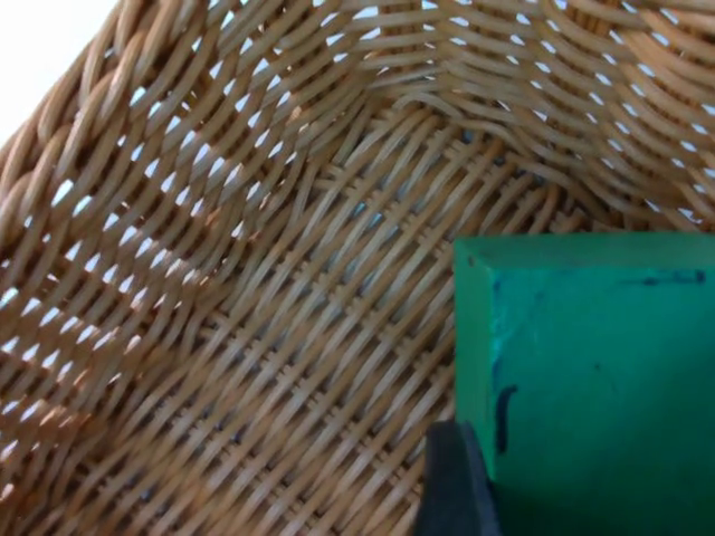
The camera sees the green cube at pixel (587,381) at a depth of 99 mm.
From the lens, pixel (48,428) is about 164 mm away.
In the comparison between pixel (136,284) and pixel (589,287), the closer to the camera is pixel (589,287).
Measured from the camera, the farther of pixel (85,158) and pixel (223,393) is pixel (223,393).
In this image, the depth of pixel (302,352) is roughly 170 mm.
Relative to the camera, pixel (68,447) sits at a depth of 170 mm.
